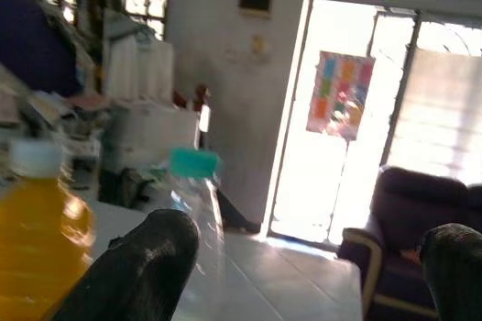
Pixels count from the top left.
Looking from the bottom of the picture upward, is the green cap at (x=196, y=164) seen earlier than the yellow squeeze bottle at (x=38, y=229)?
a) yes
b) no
b)

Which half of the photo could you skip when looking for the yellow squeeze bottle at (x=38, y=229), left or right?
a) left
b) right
b)

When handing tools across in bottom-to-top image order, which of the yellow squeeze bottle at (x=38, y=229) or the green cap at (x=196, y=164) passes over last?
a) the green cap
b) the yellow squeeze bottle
a)

